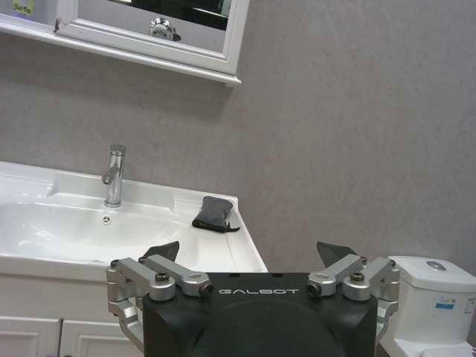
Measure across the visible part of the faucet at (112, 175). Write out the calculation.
Real size: about 20.1 cm
Opposite edges: (110, 207), (115, 144)
Apparent size = sqrt((115 - 110)^2 + (207 - 144)^2) = 63 px
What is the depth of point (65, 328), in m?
0.576
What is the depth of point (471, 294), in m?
1.152
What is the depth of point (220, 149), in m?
1.012
